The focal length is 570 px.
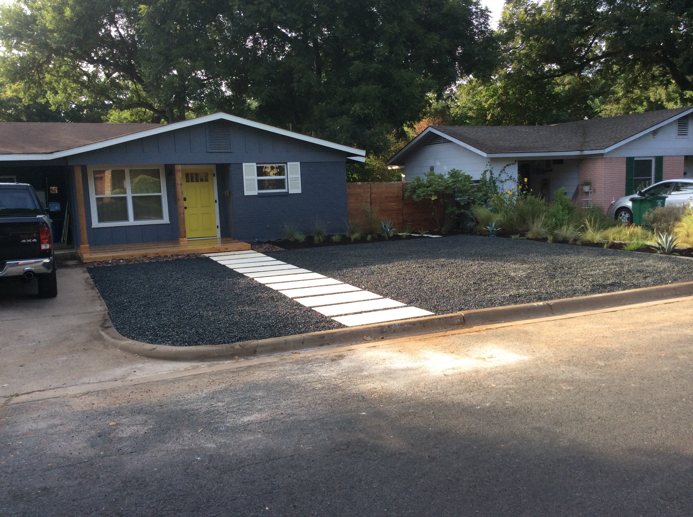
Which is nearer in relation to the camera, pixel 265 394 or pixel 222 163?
pixel 265 394

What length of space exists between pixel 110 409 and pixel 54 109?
34.2 m

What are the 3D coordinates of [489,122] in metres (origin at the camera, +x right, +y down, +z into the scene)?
(8.88, -8.48, 35.19)

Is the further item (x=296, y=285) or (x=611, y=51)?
(x=611, y=51)

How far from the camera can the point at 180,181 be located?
1532 centimetres

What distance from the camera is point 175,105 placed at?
83.4ft

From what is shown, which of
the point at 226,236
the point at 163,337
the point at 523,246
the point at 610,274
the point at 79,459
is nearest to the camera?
the point at 79,459

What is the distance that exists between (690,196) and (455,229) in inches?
281

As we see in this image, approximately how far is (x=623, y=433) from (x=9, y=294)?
978cm

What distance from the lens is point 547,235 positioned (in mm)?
15328

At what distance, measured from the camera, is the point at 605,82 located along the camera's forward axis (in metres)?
33.5

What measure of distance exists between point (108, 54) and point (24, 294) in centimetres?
2439

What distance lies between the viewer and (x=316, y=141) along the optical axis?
17156mm

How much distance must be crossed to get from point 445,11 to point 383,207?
42.7 feet

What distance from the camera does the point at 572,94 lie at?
33.6 meters

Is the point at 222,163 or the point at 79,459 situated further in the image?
the point at 222,163

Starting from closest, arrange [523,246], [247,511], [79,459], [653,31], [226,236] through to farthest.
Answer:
1. [247,511]
2. [79,459]
3. [523,246]
4. [226,236]
5. [653,31]

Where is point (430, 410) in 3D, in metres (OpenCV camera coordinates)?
(0.68, 1.22, 4.55)

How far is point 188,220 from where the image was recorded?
17.2 metres

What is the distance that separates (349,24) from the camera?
24891 millimetres

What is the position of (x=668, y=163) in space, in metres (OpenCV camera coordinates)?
(12.88, -3.79, 22.61)

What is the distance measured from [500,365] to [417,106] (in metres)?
21.8

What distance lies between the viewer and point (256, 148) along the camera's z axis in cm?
1669
